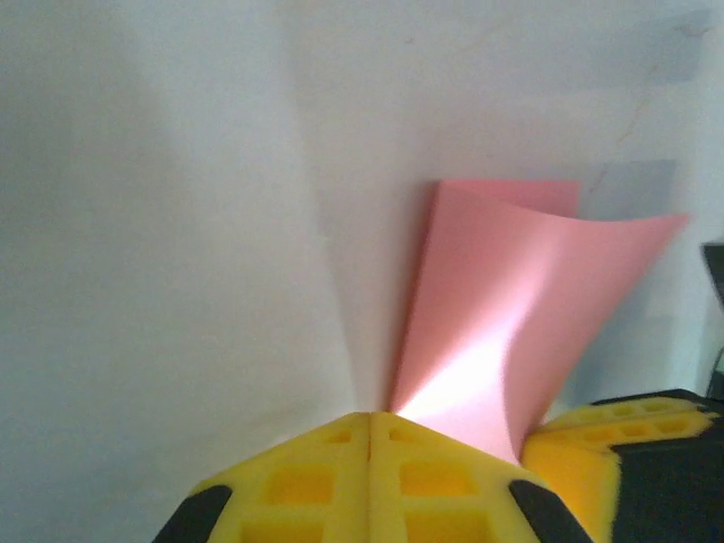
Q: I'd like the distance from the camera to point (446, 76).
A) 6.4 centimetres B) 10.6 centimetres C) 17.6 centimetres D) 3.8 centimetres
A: B
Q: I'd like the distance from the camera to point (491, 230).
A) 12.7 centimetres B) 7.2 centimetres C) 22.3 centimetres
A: A
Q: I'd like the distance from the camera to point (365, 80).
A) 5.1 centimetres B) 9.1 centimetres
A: B
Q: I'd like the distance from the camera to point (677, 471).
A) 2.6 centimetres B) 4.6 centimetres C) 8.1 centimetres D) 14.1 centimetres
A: D
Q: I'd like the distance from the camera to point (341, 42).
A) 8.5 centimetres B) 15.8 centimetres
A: A
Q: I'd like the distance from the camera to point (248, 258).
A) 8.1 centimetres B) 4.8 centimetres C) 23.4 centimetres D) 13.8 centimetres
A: A
